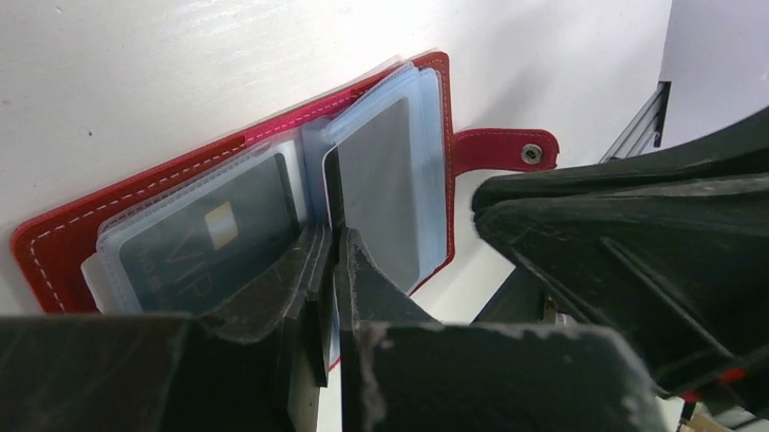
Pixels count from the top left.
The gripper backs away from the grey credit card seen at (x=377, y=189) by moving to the left.
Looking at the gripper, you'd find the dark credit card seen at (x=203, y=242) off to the left in this shot.
